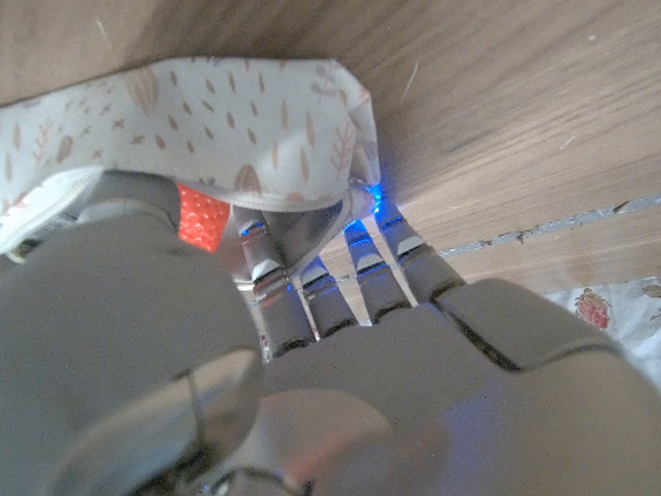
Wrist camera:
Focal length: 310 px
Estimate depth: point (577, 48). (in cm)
10.0 cm.

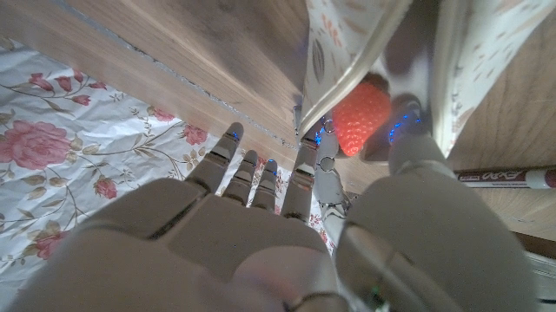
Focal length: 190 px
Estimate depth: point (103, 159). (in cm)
39.9 cm.

